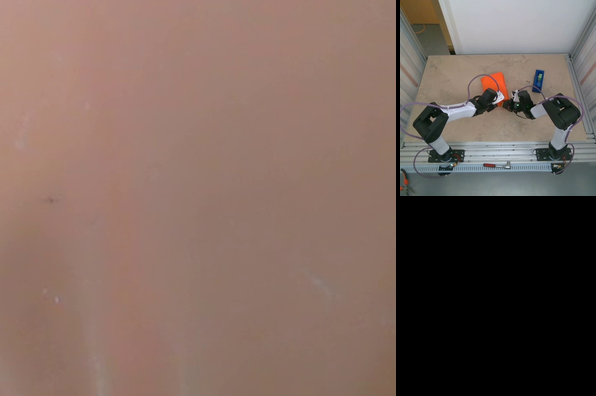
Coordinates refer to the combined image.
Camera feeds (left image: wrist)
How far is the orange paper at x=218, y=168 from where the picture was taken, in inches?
3.4
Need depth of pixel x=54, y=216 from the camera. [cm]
10.1
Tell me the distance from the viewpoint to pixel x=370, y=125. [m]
0.077
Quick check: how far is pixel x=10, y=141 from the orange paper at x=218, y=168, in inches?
1.6
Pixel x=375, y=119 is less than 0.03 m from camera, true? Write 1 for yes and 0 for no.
0
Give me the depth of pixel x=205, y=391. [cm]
7.9
